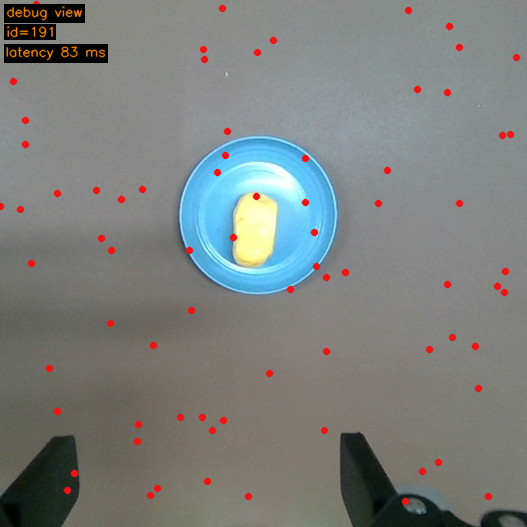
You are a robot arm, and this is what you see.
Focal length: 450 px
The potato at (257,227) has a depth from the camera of 0.54 metres.
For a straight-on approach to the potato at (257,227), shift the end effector 0.04 metres to the right and 0.08 metres up.
